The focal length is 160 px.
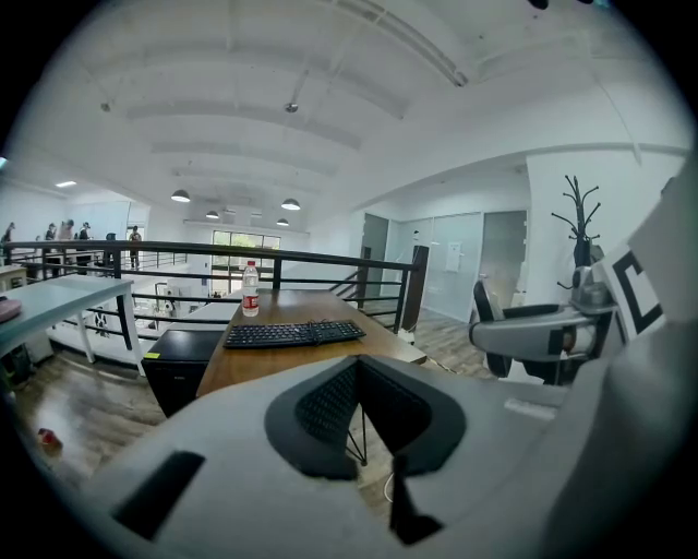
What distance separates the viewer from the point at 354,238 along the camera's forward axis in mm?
4175

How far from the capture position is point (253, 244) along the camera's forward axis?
5923 mm

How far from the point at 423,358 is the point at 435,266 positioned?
12.893 ft

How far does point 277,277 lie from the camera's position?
4.078 ft

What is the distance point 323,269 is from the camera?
9.372 ft

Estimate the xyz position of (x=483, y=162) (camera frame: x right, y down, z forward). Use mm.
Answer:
(1345, -1181, 1205)

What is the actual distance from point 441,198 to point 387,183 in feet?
6.47

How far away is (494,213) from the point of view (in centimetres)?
268.7

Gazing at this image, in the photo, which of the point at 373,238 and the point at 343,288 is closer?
the point at 343,288

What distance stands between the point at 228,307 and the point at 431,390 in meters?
1.61

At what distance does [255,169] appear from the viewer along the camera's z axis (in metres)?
3.73

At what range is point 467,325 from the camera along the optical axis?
292.4 centimetres

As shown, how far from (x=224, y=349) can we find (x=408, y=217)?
4922 millimetres

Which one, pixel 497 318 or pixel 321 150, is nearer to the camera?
pixel 497 318

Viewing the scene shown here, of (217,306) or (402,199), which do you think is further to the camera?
(402,199)

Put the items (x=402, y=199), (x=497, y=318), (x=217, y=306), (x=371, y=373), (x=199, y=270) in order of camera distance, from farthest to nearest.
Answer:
1. (x=199, y=270)
2. (x=402, y=199)
3. (x=217, y=306)
4. (x=497, y=318)
5. (x=371, y=373)

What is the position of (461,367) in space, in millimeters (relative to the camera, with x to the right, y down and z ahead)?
(1241, 1017, 1525)

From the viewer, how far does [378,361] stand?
0.10 m

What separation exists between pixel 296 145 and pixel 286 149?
0.27 meters

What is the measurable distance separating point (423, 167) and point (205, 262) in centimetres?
770.3

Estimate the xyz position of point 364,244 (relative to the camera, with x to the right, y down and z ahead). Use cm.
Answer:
(35.0, -91.8, 443.8)

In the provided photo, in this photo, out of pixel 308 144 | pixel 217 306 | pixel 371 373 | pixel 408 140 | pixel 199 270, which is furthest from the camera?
pixel 199 270

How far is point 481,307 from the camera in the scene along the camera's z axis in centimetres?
13.8
